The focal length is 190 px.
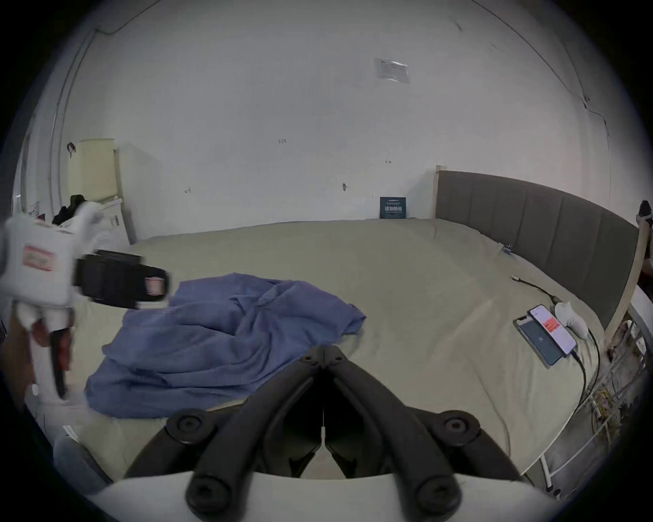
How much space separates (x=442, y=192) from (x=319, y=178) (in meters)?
0.73

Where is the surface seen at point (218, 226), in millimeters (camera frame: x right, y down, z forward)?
(-675, -221, 1075)

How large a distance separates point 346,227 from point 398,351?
69.4 cm

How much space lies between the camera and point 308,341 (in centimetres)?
26.9

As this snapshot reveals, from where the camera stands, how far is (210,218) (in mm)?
1050

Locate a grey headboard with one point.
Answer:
(529, 225)

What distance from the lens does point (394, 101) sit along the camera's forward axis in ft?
2.77

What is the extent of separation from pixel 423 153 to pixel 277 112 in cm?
90.3

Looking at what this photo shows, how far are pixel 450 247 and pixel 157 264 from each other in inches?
43.87

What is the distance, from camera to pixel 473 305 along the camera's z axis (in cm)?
33.5

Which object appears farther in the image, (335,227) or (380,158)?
(380,158)

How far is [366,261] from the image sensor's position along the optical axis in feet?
1.78

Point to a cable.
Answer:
(537, 289)

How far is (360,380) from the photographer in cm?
7.1

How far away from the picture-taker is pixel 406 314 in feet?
1.11

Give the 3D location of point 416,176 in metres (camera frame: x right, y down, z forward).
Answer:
(0.561, -0.530, 1.050)

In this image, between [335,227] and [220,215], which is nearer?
[335,227]

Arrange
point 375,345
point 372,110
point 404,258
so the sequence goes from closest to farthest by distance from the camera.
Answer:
point 375,345 → point 404,258 → point 372,110

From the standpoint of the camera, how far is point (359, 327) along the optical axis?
311 mm
